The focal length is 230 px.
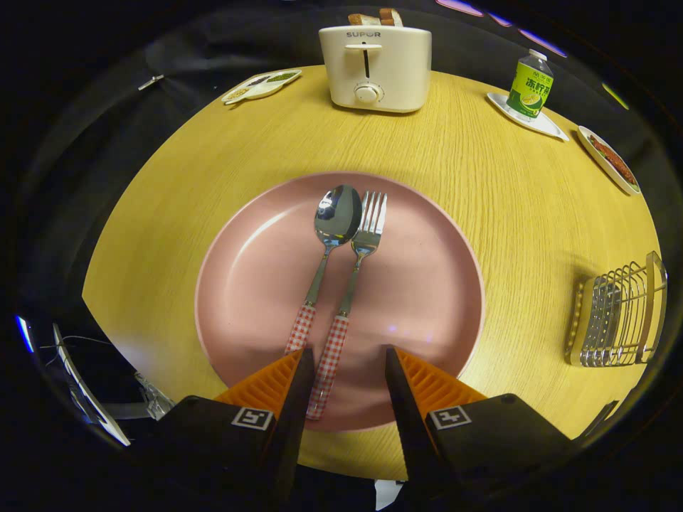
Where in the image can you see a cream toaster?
(378, 67)

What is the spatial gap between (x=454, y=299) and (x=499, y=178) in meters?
0.16

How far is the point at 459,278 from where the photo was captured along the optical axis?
0.15m

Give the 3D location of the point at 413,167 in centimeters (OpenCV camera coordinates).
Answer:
(6.8, -10.0, 20.5)

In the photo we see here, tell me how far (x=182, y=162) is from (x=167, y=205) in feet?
0.35

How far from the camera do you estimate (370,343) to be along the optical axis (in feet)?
0.47

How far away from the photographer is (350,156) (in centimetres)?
22.0

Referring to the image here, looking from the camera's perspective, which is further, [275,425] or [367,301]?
[367,301]

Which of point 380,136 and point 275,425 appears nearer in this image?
point 275,425

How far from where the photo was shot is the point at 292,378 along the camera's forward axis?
0.328 feet

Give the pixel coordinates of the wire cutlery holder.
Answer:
[617,313]

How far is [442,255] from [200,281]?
0.18 metres

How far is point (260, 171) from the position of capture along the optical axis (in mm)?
228

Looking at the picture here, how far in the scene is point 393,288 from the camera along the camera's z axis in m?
0.16

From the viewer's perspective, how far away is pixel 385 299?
155 millimetres

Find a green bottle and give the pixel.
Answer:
(529,85)

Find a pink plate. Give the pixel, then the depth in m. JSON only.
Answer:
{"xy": [418, 299], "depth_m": 0.151}

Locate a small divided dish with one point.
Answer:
(262, 85)

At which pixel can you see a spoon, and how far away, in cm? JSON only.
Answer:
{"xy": [328, 245], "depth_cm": 17.3}

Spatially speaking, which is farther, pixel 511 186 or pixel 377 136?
pixel 377 136

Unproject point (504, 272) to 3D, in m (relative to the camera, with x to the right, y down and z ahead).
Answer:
(0.129, 0.013, 0.152)

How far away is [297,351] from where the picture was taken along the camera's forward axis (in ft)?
0.45
